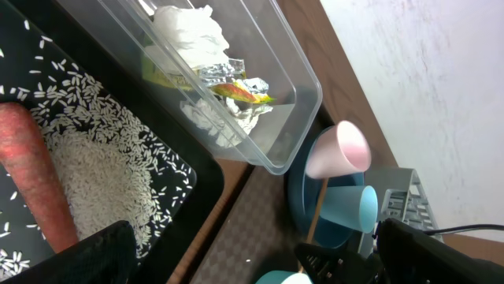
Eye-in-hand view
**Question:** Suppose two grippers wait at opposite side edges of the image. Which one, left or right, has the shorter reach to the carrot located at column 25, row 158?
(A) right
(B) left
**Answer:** (B) left

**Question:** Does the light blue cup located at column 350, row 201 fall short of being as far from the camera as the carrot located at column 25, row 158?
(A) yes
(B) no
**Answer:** (B) no

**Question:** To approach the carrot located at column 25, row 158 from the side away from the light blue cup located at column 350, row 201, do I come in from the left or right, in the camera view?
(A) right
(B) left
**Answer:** (B) left

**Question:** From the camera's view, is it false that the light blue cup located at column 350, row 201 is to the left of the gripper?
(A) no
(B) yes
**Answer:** (B) yes

